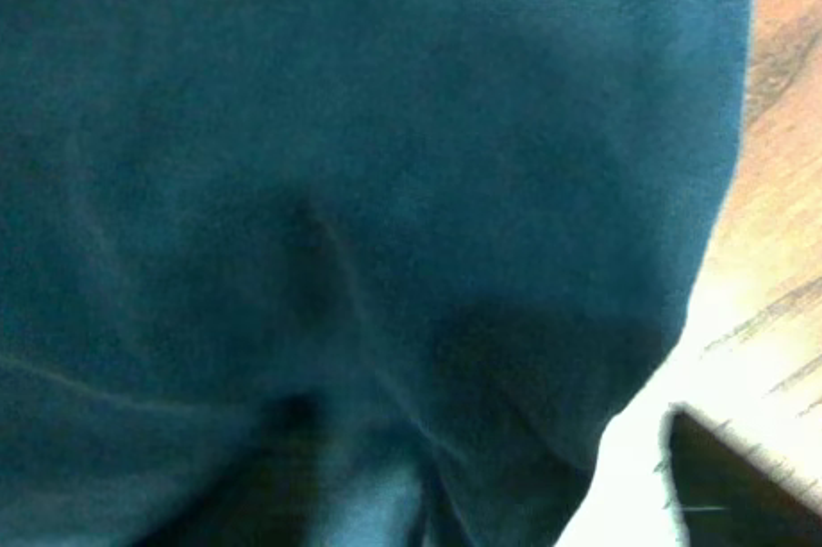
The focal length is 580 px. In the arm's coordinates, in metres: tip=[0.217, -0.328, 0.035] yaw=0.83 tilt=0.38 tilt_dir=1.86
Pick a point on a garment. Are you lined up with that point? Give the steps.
Garment: pixel (329, 134)
Going straight down, the gripper lands at: (458, 355)
Gap right in the picture ≈ -0.026 m
Gap up in the picture ≈ 0.048 m
Picture right, in the arm's axes = (cos(yaw), sin(yaw)) = (cos(0.83), sin(0.83)) = (0.675, 0.738)
Picture up, in the arm's axes = (-sin(yaw), cos(yaw)) = (-0.738, 0.675)
Move = gap right · picture right + gap up · picture up = -0.026 · (0.675, 0.738) + 0.048 · (-0.738, 0.675) = (-0.053, 0.013) m
New position = tip + move = (0.217, -0.328) + (-0.053, 0.013) = (0.164, -0.315) m
Length of the move = √((-0.053)² + 0.013²) = 0.055 m
Lined up (within 0.02 m)? 0.055 ≥ 0.02, so no
